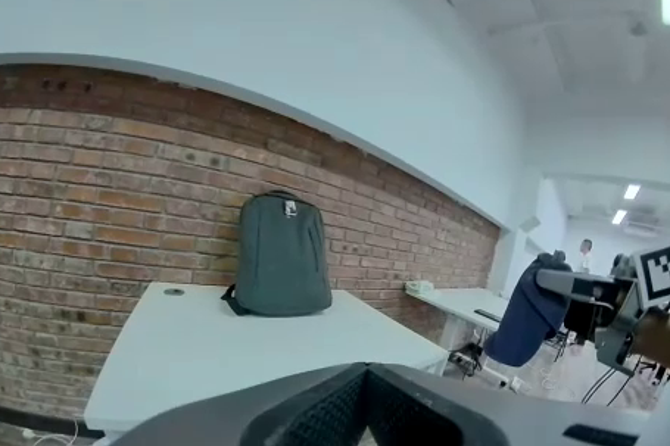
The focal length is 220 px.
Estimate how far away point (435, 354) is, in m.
0.581
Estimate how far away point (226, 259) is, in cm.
73.5
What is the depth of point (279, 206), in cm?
74.0
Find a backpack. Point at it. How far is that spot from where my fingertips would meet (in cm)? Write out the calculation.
Where the fingertips would meet: at (376, 359), depth: about 11.0 cm
Backpack: at (281, 258), depth: about 61.6 cm
Forward = object depth - fingertip depth = 61.6 - 11.0 = 50.6 cm
Right of the fingertips: about -23.4 cm
Down from the fingertips: about -5.1 cm
Total distance = sqrt(forward^2 + right^2 + down^2) = sqrt(50.6^2 + (-23.4)^2 + (-5.1)^2) = 56.0 cm
